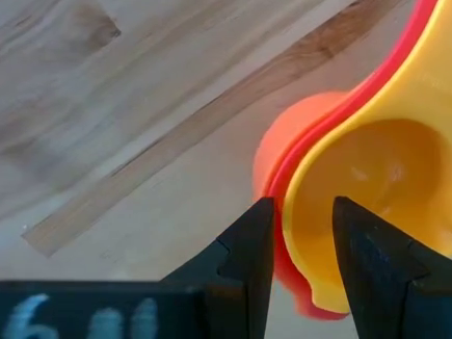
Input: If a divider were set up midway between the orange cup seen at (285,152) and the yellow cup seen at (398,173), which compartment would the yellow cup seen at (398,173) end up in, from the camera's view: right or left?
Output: right
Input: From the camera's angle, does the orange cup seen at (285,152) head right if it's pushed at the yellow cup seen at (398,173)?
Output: yes
